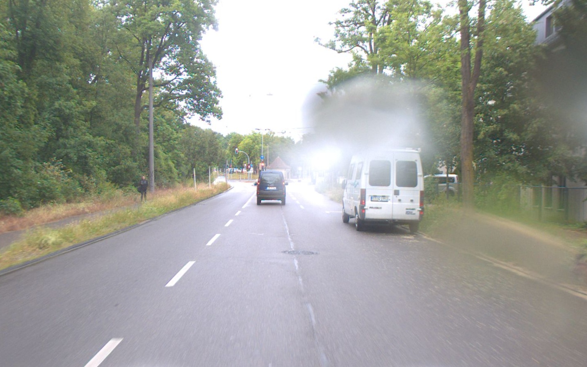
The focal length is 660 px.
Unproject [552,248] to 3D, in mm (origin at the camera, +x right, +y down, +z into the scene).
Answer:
(5120, 1229, 13147)

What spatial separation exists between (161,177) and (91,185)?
22.1 m

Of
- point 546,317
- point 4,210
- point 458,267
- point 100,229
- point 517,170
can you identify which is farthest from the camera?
point 517,170

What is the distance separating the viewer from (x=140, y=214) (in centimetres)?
2557

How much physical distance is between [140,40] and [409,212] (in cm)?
4077

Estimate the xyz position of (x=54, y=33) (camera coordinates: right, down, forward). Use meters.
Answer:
(-11.68, -7.02, 32.24)

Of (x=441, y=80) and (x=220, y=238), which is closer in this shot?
(x=220, y=238)

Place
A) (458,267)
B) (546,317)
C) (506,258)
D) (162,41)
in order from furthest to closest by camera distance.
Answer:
(162,41)
(506,258)
(458,267)
(546,317)

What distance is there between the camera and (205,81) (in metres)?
57.4

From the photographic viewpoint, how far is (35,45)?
3186 cm

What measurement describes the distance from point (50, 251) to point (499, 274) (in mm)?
9600

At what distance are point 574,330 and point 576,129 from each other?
14.7 m

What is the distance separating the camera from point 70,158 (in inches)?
1555

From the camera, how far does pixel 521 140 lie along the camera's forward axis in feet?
92.1

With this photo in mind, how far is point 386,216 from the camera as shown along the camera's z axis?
1998 centimetres

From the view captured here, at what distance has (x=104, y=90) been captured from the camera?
50.4 metres

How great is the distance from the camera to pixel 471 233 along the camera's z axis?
1680 centimetres

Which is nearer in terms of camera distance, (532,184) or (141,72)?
(532,184)

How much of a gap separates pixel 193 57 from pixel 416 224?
3713 centimetres

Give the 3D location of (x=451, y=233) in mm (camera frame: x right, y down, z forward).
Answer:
(4161, 1251, 17461)

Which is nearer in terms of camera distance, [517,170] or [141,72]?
[517,170]

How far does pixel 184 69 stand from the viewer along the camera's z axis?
55677 mm

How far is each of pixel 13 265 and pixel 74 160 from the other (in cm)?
2823
